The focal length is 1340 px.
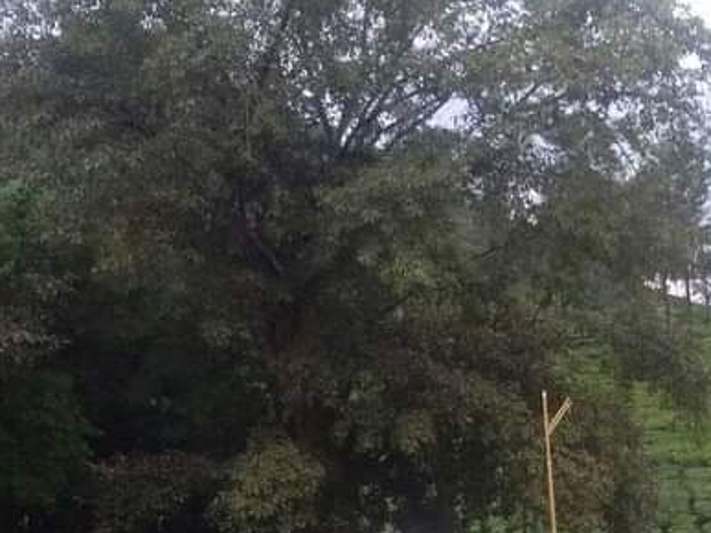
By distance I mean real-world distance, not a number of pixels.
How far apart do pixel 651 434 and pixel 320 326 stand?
107 feet

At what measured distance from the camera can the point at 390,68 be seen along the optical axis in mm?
24008

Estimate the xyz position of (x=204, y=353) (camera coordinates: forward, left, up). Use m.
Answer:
(28.43, 3.12, -1.84)

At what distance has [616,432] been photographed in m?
26.2

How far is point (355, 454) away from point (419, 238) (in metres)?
7.42

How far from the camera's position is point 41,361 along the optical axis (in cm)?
2686

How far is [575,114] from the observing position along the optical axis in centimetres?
2390

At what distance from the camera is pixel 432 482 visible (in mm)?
28733

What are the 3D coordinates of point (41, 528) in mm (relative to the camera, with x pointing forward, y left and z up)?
(29179, 6703, -5627)

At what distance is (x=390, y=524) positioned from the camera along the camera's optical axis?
31.0m

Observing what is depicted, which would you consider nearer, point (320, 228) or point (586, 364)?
point (320, 228)

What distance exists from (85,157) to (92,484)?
6.59m

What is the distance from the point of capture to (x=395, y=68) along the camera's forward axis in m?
24.0

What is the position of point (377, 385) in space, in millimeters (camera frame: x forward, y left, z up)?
(24344, -401, -2147)

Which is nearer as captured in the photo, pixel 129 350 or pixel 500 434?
pixel 500 434

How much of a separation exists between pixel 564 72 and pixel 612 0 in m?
3.09

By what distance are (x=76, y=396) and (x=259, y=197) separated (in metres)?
6.25

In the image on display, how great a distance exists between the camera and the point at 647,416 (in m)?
59.3

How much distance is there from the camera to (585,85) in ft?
76.9

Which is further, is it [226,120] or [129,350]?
[129,350]

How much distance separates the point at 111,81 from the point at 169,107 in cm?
169
